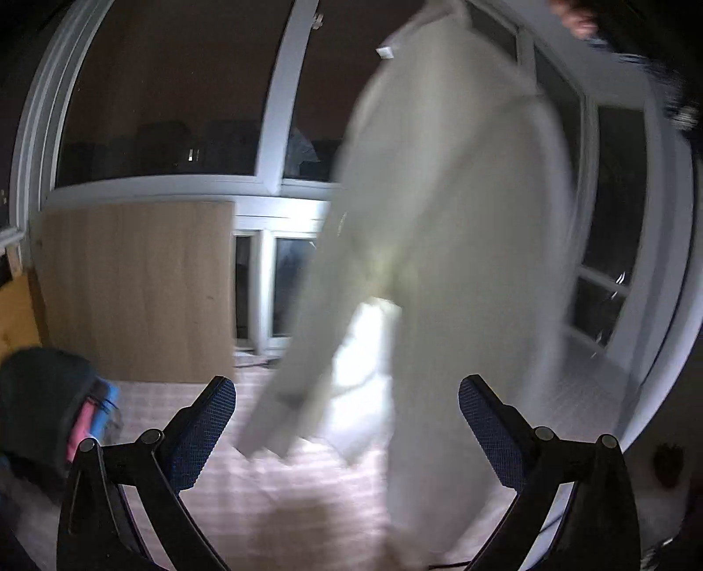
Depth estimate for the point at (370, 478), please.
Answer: 44 centimetres
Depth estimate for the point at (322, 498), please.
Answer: 38 centimetres
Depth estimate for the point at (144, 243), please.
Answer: 42 centimetres
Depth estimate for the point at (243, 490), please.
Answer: 36 centimetres
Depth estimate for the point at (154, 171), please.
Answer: 42 centimetres
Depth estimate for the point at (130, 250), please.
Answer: 41 centimetres
